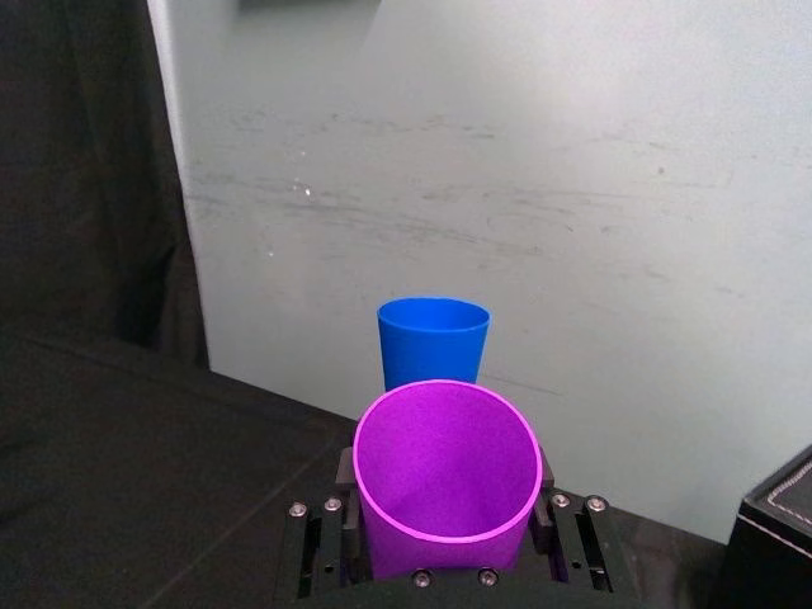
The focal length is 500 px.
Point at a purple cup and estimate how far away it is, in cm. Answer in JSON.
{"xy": [445, 480], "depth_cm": 17.3}
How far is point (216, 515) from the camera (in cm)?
37.0
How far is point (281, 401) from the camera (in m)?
0.534
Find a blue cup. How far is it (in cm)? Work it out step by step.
Pixel: (432, 344)
Edges: (379, 345), (487, 335)
Apparent size = √((487 - 379)² + (345 - 335)²) = 108 px
Physical size ≈ 5.9 cm
Depth = focal length × physical size / apparent size = 500 × 5.9 / 108 = 27.3 cm
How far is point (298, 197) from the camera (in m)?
0.821
